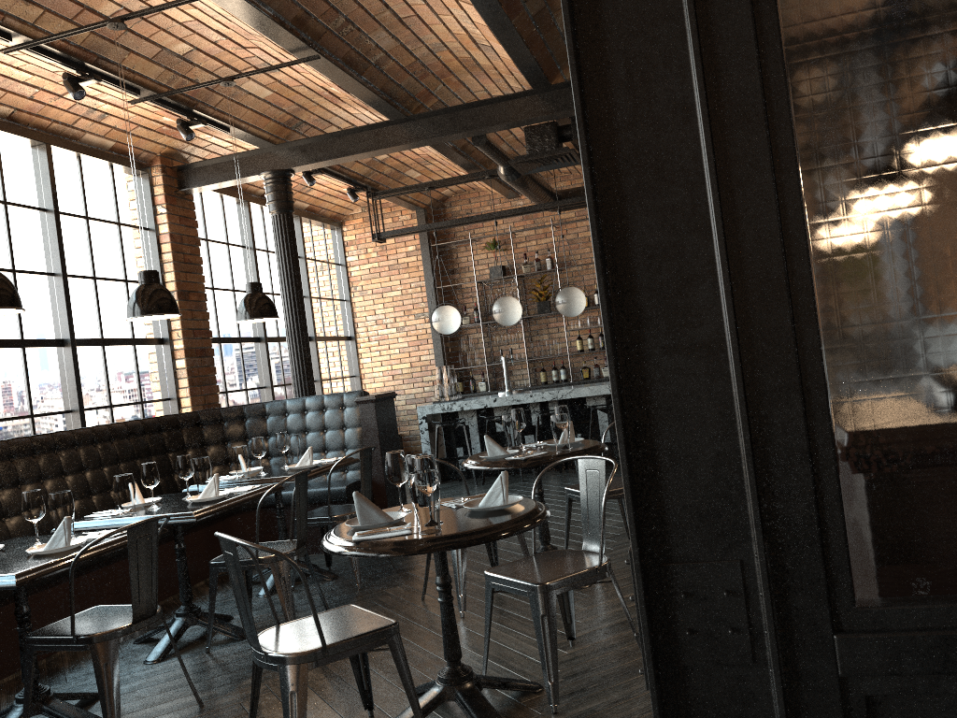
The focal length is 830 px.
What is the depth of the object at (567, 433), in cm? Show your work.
Edge pixels: (554, 442), (574, 429)
True span ≈ 13.9 cm
Span in the image = √((574 − 554)² + (442 − 429)²) = 24 px
Depth = focal length × true span / span in the image = 830 × 13.9 / 24 = 480.7 cm
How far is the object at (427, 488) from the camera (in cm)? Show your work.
Edge pixels: (426, 454), (428, 526)
True span ≈ 25.6 cm
Span in the image = √((428 − 426)² + (526 − 454)²) = 72 px
Depth = focal length × true span / span in the image = 830 × 25.6 / 72 = 295.1 cm
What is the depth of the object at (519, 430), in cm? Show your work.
Edge pixels: (517, 407), (520, 446)
True span ≈ 23.4 cm
Span in the image = √((520 − 517)² + (446 − 407)²) = 39 px
Depth = focal length × true span / span in the image = 830 × 23.4 / 39 = 498.0 cm
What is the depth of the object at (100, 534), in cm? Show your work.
Edge pixels: (74, 537), (123, 531)
True span ≈ 21.9 cm
Span in the image = √((123 − 74)² + (537 − 531)²) = 49 px
Depth = focal length × true span / span in the image = 830 × 21.9 / 49 = 371.0 cm
